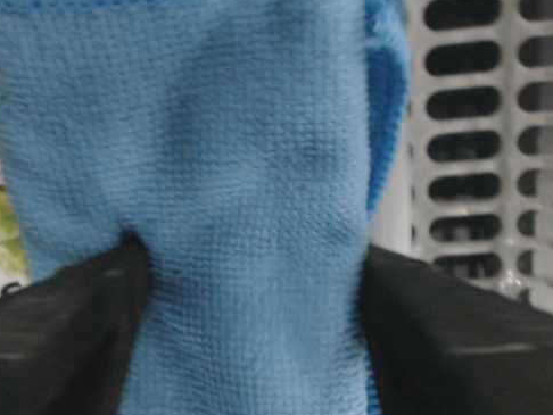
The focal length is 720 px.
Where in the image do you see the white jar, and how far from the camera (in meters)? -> I can't spot any white jar.
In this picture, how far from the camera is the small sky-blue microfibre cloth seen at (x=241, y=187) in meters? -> approx. 0.135 meters
